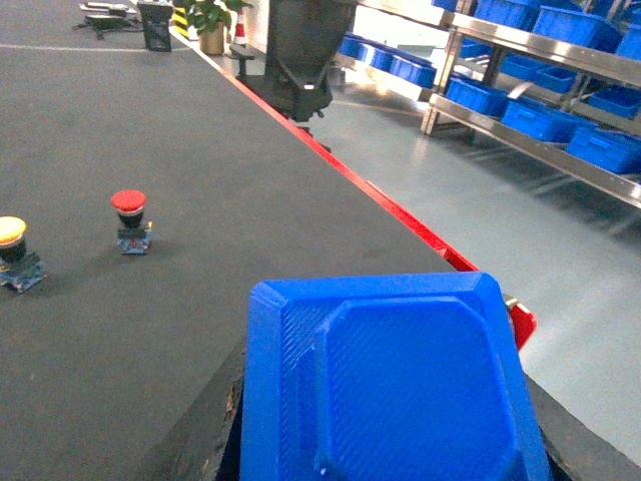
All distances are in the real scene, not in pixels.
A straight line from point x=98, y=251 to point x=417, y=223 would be 479 millimeters long.
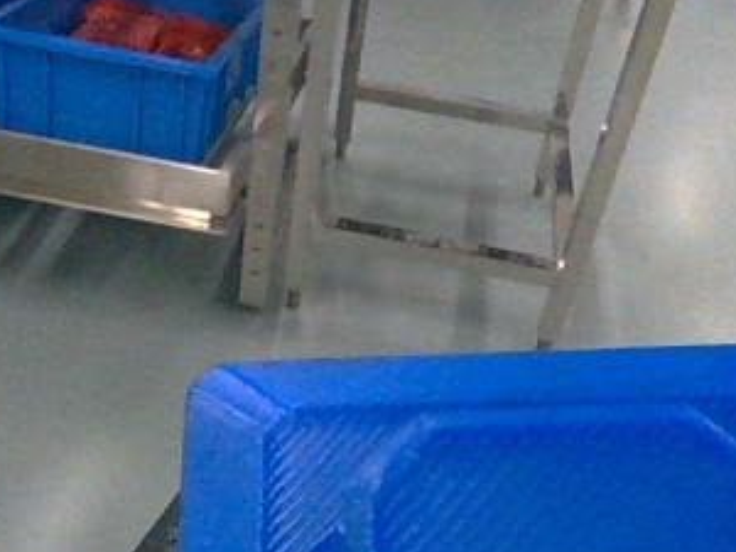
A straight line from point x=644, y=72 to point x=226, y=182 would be 637 millimeters long.
